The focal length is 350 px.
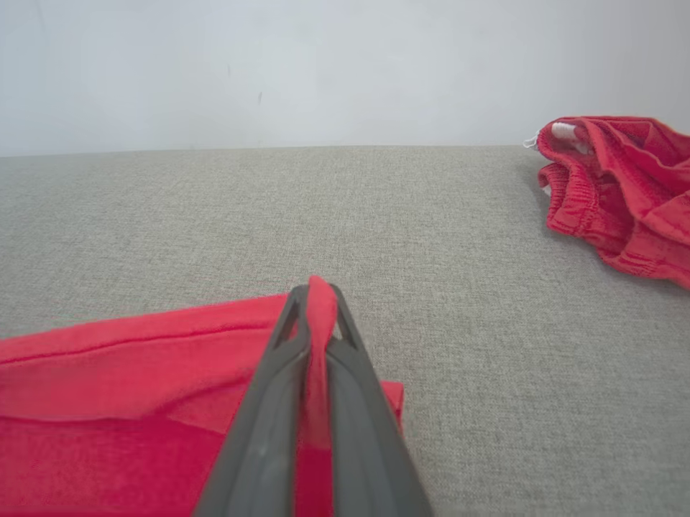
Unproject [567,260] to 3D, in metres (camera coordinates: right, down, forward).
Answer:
(0.126, 0.001, 0.204)

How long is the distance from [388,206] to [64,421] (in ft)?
0.70

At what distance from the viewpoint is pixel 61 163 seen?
34.5 cm

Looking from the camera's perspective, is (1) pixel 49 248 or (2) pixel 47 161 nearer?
(1) pixel 49 248

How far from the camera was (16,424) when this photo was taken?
13.2 cm

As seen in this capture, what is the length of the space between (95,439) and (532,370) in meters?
0.18

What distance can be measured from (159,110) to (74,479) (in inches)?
19.86

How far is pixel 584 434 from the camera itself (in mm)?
132

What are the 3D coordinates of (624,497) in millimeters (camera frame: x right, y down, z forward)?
(98, 84, 117)

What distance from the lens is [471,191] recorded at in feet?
0.87

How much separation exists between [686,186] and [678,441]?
0.12 metres

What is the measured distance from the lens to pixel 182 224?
9.32 inches

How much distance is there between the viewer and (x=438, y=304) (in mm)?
179

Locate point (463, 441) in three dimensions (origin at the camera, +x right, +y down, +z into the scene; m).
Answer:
(0.045, 0.070, 0.130)

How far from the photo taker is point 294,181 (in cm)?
28.6

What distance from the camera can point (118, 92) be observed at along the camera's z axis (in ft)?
1.58

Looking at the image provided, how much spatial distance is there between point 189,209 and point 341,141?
0.979 feet

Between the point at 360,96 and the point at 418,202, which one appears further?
the point at 360,96

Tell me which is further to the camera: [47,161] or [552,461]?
[47,161]

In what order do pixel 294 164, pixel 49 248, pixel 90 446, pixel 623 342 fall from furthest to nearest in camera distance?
1. pixel 294 164
2. pixel 49 248
3. pixel 623 342
4. pixel 90 446

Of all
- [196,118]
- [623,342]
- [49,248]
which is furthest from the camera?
[196,118]

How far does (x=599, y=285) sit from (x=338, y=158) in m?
0.22

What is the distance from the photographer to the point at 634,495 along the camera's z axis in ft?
0.38
